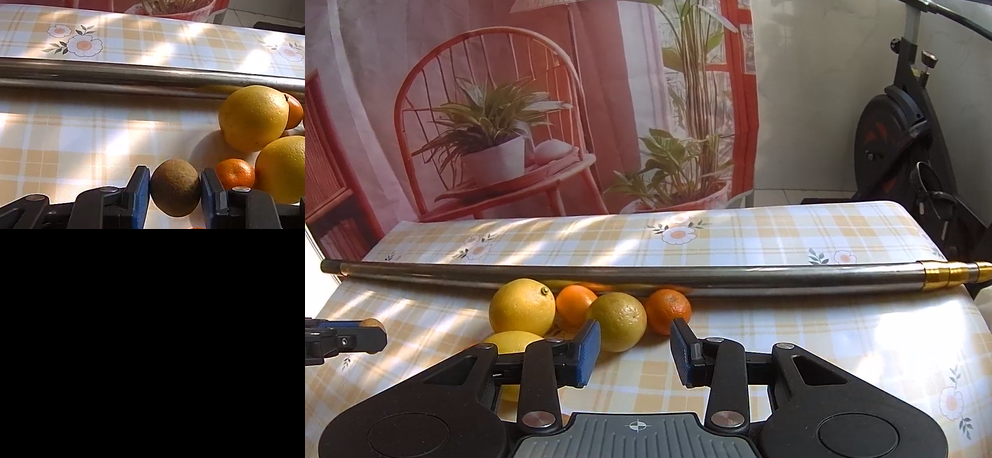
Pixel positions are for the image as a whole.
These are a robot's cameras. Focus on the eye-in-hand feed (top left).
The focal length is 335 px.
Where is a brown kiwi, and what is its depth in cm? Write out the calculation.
Position in the image: (175, 194)
Endpoints: (175, 159), (175, 217)
Apparent span = 217 - 159 = 58 px
Physical span ≈ 2.5 cm
Depth = focal length × physical span / apparent span = 335 × 2.5 / 58 = 14.4 cm
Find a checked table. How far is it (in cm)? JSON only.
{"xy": [1, 142], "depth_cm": 23.8}
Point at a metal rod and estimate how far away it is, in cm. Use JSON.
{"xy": [90, 75], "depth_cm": 28.2}
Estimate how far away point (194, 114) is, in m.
0.31
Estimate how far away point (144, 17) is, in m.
0.43
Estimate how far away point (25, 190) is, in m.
0.21
